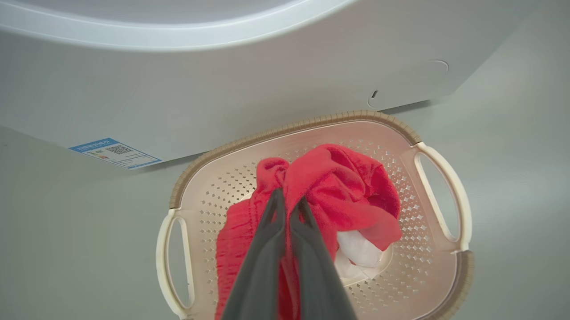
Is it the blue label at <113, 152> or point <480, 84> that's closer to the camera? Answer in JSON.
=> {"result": "blue label at <113, 152>"}
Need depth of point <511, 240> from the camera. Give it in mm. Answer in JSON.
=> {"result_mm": 336}
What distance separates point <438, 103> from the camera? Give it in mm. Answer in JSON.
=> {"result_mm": 382}
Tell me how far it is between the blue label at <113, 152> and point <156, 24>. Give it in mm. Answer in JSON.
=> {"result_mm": 222}
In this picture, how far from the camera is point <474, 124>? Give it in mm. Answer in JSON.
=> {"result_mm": 380}
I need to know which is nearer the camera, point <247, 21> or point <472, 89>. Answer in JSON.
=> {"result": "point <247, 21>"}
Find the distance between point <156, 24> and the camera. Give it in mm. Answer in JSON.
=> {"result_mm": 154}
